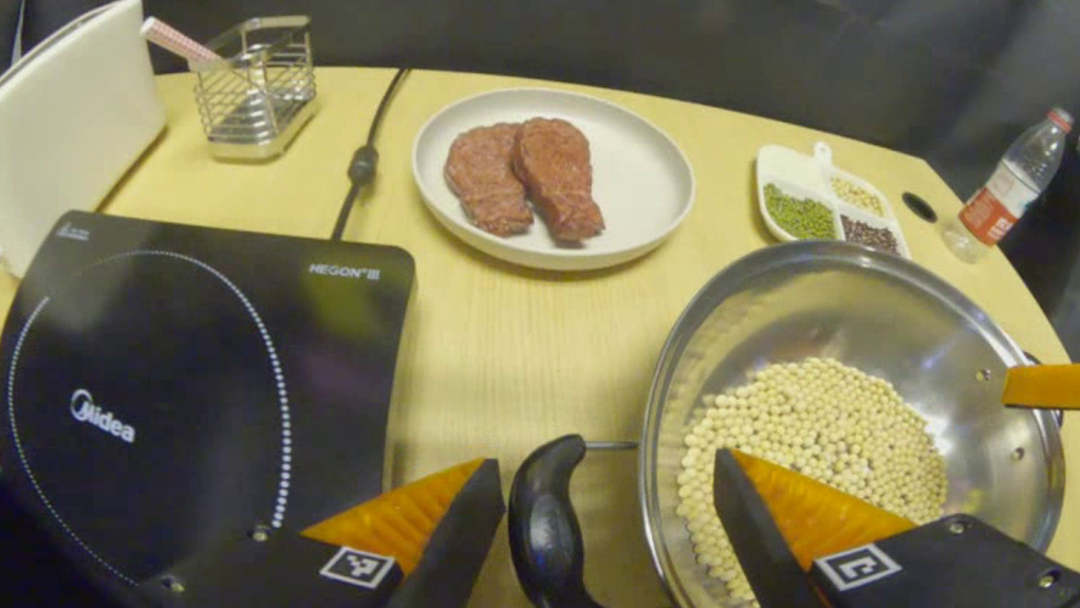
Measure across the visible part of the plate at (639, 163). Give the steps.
Real span: about 22.6 cm
Opposite edges: (415, 178), (694, 178)
Span in pixels = 694 - 415 = 279 px
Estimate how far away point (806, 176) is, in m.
0.469
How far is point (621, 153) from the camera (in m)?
0.425
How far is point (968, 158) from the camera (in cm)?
75.2
